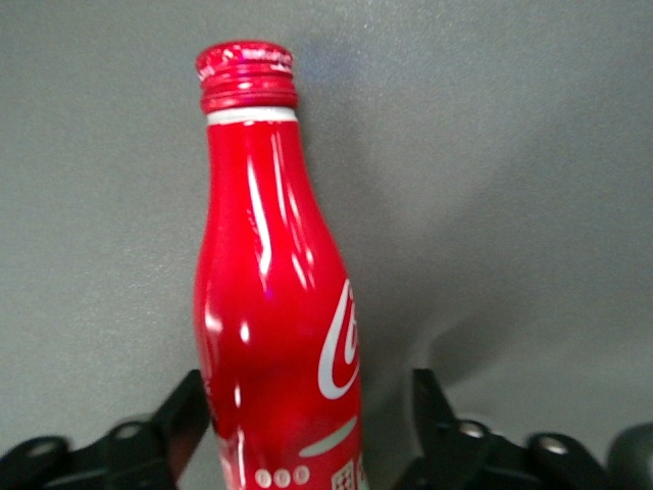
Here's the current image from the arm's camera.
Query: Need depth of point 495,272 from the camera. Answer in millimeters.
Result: Around 142 mm
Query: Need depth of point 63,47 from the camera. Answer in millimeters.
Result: Around 135 mm
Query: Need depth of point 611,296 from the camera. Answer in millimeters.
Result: Around 141 mm
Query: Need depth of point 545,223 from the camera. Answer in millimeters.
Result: Around 138 mm
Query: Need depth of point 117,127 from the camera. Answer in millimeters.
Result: Around 139 mm
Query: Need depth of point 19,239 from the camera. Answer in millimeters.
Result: Around 149 mm
